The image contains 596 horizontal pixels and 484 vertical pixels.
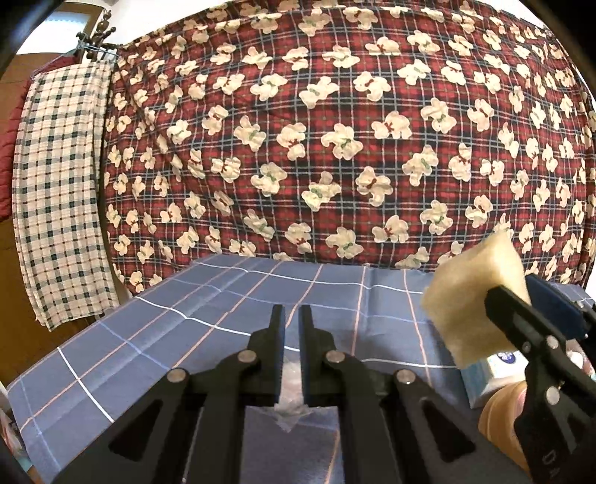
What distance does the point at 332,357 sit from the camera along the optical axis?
3.04 inches

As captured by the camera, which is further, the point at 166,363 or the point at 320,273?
the point at 320,273

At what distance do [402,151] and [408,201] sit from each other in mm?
98

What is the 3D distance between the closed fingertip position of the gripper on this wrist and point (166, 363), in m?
0.177

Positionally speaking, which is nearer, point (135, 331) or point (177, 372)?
point (177, 372)

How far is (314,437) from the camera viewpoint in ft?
0.446

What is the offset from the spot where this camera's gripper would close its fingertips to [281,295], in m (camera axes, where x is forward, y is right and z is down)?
(0.235, -0.016, 0.031)

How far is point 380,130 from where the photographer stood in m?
0.350

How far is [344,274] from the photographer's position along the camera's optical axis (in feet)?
1.427

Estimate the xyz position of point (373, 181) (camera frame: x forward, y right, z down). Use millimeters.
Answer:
(390, 152, -136)

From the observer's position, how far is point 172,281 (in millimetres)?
402

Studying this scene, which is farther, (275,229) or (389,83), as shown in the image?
(275,229)

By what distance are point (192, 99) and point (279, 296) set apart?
504mm

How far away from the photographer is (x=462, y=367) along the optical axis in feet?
0.335

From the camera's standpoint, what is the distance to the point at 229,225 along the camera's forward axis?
0.539 metres

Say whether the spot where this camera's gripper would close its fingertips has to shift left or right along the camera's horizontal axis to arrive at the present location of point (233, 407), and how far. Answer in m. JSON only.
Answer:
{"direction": "left", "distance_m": 0.017}

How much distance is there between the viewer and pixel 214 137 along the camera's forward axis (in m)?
0.441

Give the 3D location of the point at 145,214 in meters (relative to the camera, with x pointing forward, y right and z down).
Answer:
(0.586, -0.444, -0.124)

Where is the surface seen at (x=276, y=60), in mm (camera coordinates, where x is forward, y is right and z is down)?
(361, -32, -422)

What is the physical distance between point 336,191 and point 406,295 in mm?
231

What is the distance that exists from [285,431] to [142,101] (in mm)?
793

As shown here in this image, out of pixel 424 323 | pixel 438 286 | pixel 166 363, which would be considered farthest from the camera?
pixel 424 323

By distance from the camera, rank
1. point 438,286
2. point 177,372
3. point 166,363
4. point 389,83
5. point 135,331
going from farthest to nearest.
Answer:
point 389,83, point 135,331, point 166,363, point 438,286, point 177,372

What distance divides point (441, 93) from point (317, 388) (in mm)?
506

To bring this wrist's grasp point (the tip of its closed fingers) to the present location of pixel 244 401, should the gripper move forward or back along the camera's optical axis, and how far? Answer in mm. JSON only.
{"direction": "back", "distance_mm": 65}

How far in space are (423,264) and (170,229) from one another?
66.2 cm

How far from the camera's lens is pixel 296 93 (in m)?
0.364
